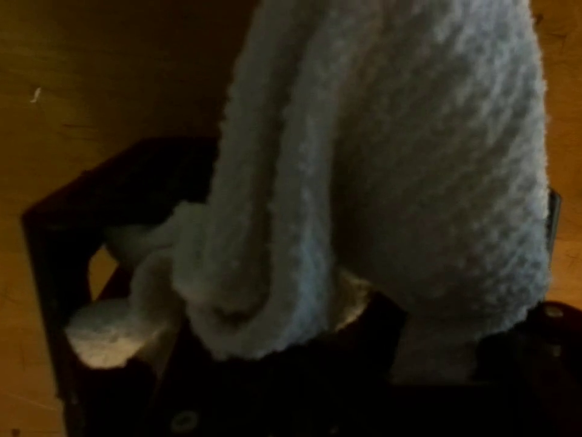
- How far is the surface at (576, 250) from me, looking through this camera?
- 10.4 inches
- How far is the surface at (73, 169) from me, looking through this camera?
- 9.4 inches
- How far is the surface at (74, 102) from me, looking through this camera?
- 9.0 inches
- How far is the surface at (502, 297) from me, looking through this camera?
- 3.7 inches
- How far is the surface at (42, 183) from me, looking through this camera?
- 9.4 inches
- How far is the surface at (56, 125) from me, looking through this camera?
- 9.1 inches
